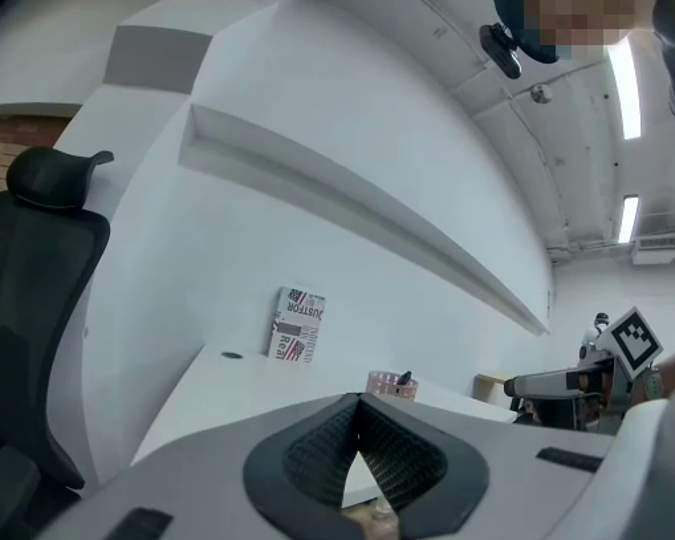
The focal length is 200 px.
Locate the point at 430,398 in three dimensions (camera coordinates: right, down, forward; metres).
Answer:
(0.281, 0.393, 0.499)

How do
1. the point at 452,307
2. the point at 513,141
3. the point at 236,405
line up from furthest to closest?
the point at 513,141
the point at 452,307
the point at 236,405

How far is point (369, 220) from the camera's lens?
961 mm

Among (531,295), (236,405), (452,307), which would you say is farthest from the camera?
(531,295)

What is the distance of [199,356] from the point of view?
1.513 feet

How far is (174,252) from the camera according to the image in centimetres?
58.8

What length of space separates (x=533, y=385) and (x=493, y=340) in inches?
74.91

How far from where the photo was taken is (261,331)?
68.2 cm

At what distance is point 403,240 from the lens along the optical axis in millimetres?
1052

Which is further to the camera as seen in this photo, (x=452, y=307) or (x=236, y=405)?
(x=452, y=307)

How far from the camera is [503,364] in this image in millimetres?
1581

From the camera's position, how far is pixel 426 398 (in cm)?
49.2

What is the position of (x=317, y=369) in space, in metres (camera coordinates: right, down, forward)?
(-0.074, 0.343, 0.642)

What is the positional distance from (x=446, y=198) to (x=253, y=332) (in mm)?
1184

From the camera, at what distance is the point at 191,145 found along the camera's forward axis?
641 millimetres

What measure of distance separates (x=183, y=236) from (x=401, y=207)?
2.888 feet

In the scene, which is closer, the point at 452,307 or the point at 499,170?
the point at 452,307

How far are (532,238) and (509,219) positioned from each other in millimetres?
1051

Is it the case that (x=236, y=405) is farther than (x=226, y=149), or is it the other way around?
(x=226, y=149)

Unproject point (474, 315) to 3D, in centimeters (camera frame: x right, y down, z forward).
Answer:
(106.4, 33.7, 132.6)

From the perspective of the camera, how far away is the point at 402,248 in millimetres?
1040

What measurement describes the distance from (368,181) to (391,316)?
0.635 m

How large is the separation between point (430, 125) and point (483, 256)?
0.965 meters
